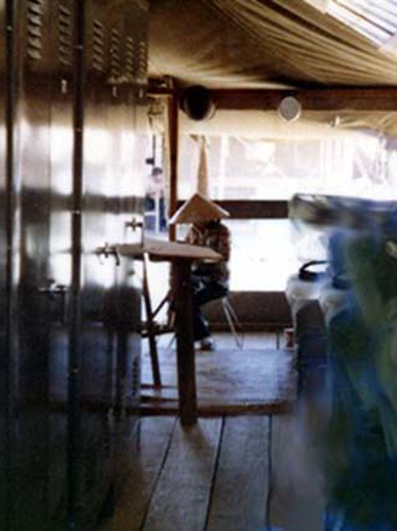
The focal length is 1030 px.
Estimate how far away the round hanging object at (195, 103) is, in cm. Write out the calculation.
Endpoints: (197, 84), (197, 121)
Physical span ~ 28.3 cm
Span in the image = 121 - 84 = 37 px
Depth = focal length * physical span / span in the image = 1030 * 28.3 / 37 = 787.8 cm
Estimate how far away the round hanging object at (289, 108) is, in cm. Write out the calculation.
Endpoints: (289, 95), (289, 121)
Physical span ~ 19.9 cm
Span in the image = 121 - 95 = 26 px
Depth = focal length * physical span / span in the image = 1030 * 19.9 / 26 = 788.3 cm
